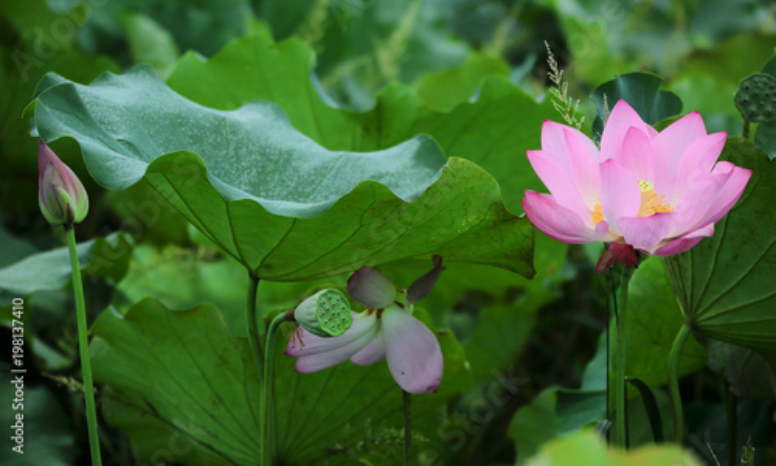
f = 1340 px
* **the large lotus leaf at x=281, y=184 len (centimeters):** 49.5
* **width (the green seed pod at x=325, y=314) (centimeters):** 4.8
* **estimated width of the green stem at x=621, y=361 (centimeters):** 0.8
